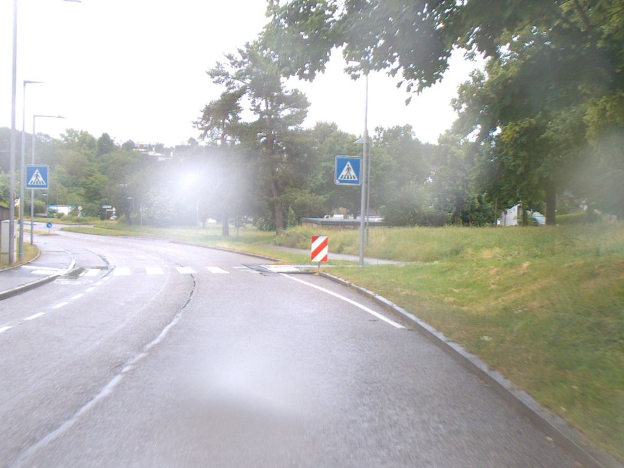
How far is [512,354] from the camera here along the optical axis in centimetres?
869

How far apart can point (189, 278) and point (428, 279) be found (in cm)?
662

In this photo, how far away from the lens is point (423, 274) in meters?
22.9

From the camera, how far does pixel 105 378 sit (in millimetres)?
8337

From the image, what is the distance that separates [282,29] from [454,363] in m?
5.72

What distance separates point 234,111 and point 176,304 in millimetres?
65490

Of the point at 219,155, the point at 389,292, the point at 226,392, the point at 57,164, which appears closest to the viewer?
the point at 226,392

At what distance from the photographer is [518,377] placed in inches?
298

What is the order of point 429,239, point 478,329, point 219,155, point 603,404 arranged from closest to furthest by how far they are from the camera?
1. point 603,404
2. point 478,329
3. point 429,239
4. point 219,155

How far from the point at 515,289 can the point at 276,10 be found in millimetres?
7978

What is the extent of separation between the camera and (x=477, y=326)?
11100mm

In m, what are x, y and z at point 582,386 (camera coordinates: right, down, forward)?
(2.27, 1.22, 6.99)

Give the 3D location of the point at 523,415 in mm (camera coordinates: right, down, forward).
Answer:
(1685, 1375, 6655)

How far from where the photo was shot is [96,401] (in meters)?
7.21

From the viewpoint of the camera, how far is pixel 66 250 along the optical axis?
30873mm

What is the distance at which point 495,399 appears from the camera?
7.32m

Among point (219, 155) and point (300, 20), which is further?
point (219, 155)

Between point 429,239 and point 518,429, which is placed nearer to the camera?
point 518,429

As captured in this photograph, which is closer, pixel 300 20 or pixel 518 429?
pixel 518 429

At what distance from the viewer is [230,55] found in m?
68.2

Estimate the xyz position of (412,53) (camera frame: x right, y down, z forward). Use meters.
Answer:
(1.29, -2.21, 10.71)

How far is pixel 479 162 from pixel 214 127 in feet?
113

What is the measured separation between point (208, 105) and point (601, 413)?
247 feet
